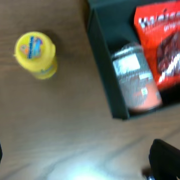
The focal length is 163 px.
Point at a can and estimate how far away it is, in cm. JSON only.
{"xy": [136, 80], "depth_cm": 25.2}
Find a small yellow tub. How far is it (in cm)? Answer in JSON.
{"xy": [35, 55], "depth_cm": 23.1}
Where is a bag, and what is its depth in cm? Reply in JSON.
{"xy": [169, 42], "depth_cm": 27.9}
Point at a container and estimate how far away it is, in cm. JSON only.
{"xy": [102, 70], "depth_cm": 29.7}
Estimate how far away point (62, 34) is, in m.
0.330
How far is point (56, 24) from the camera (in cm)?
33.2
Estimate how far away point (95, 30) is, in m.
0.277
